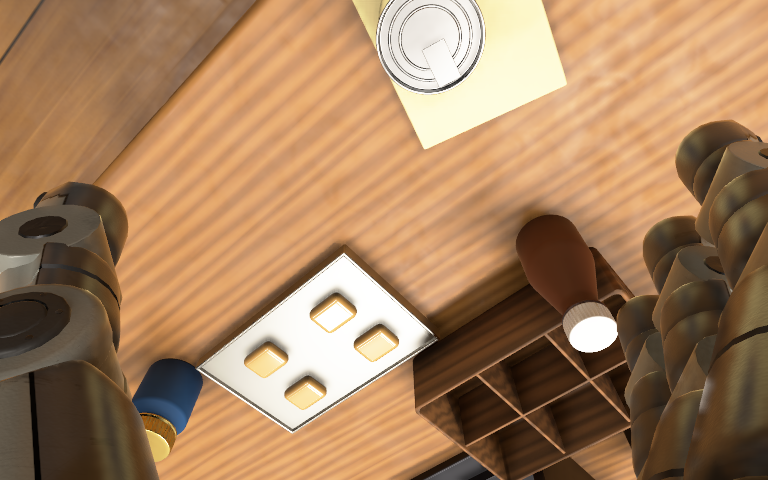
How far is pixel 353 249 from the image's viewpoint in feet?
1.561

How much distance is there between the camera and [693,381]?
0.328 ft

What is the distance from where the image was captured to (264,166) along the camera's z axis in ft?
1.422

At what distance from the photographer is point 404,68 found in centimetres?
29.7

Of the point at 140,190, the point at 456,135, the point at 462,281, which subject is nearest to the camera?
the point at 456,135

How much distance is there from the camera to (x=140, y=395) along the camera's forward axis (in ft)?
1.655

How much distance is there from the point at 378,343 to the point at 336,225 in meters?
0.127

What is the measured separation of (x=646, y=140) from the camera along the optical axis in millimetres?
419

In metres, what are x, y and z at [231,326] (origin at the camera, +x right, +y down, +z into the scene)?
(-0.157, 0.089, 0.526)

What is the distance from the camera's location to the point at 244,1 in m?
1.116

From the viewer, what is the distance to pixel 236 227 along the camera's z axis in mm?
465

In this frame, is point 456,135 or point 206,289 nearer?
point 456,135

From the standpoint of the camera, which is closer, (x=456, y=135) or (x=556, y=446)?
(x=456, y=135)

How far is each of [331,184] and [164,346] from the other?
0.874 ft

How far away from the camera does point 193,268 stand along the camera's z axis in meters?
0.489

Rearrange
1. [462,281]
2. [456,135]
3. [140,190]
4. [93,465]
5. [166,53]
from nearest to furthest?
1. [93,465]
2. [456,135]
3. [140,190]
4. [462,281]
5. [166,53]

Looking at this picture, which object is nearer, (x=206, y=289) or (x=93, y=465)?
(x=93, y=465)

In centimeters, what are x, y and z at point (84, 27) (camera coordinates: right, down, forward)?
(-67.4, -47.8, 114.7)

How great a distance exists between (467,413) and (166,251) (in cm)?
34.8

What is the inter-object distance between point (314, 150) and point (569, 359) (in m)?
0.289

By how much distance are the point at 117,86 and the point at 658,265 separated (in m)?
1.337

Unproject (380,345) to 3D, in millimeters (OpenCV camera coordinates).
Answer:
(-3, 104, 503)

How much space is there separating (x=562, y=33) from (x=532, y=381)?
0.325m
